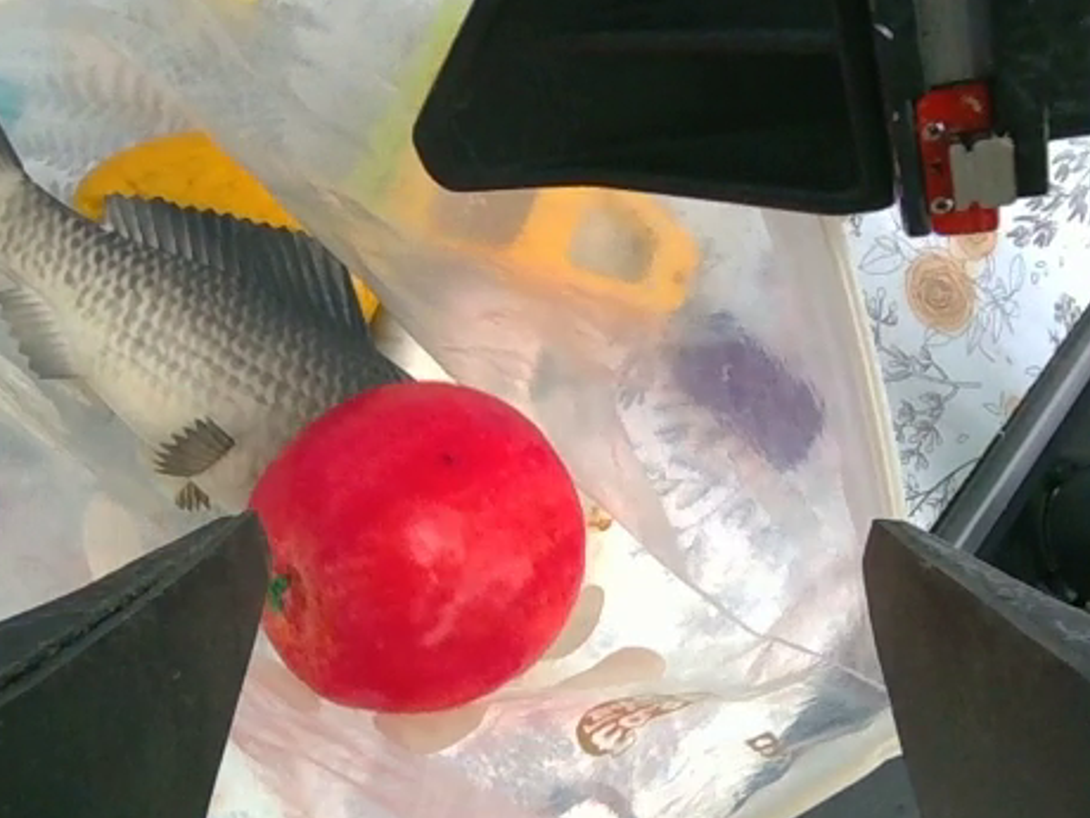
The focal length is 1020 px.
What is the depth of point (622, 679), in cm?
38.4
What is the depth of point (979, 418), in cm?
46.7
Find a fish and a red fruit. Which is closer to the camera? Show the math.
Fish: at (176, 307), depth ≈ 25.5 cm
Red fruit: at (420, 510), depth ≈ 21.4 cm
Depths: 21.4 < 25.5
Closer to the camera: red fruit
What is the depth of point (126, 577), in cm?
11.6
